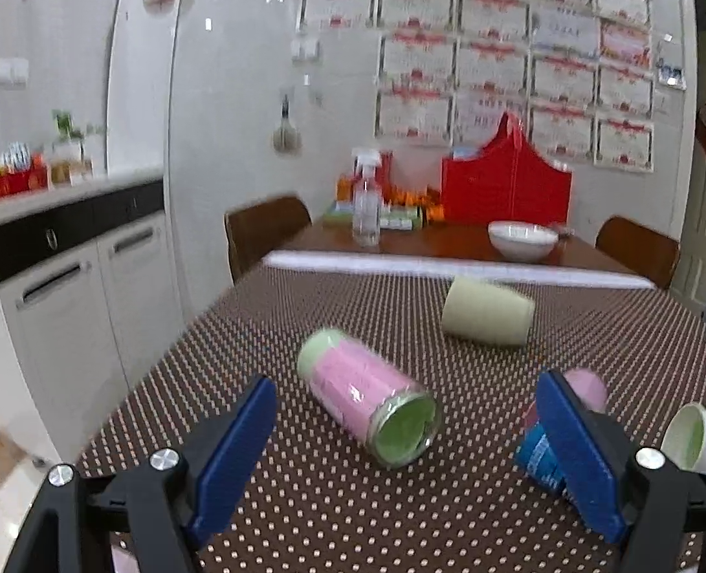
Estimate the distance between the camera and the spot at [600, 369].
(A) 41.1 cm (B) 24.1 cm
(A)
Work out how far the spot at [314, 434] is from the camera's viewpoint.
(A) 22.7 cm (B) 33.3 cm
(B)
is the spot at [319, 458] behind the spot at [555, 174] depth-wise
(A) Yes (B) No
(B)
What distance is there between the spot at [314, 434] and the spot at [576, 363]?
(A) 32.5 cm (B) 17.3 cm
(A)
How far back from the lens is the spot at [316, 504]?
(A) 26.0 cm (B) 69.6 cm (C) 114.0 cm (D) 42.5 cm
(A)
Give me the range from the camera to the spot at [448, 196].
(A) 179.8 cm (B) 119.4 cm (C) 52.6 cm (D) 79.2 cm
(B)
